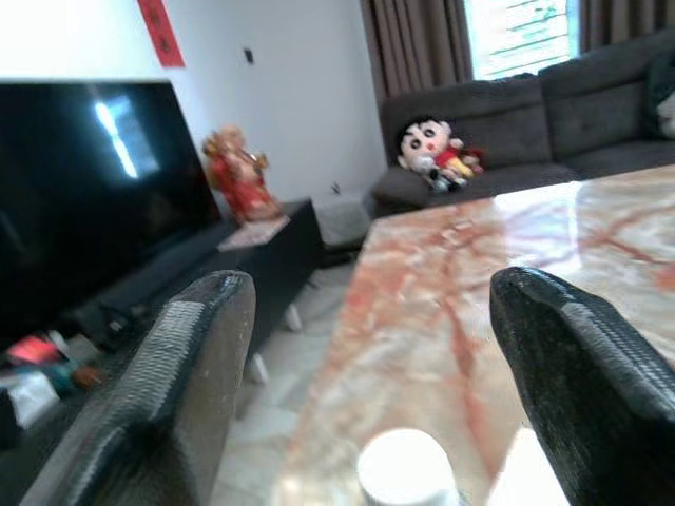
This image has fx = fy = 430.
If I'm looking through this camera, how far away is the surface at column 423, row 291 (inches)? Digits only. 21.3
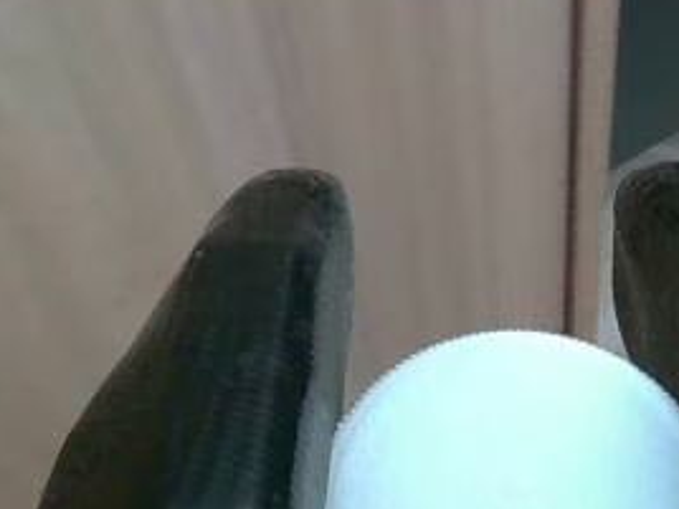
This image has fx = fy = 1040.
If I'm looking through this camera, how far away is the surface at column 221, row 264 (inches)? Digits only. 2.9
